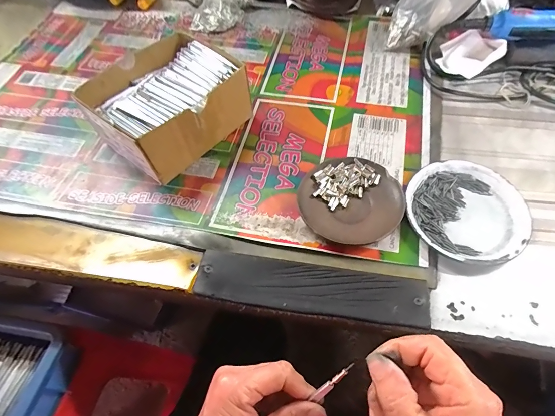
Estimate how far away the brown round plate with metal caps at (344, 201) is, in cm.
36.0
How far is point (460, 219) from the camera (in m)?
0.350
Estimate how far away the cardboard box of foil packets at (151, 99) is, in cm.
38.6
